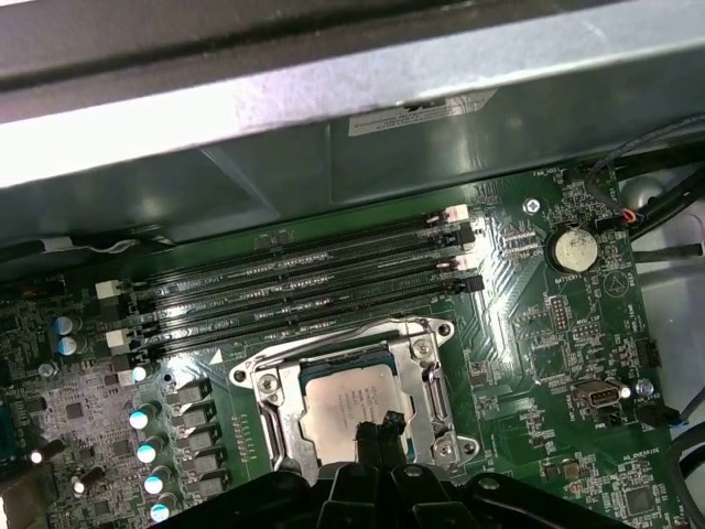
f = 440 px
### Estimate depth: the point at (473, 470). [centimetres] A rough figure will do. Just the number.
20

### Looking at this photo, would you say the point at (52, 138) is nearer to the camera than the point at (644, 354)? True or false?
True

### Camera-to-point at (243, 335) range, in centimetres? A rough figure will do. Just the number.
20

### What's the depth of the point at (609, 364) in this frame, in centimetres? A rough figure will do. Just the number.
21

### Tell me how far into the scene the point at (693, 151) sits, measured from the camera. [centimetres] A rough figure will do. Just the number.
22

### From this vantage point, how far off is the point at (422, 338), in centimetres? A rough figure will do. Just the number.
20

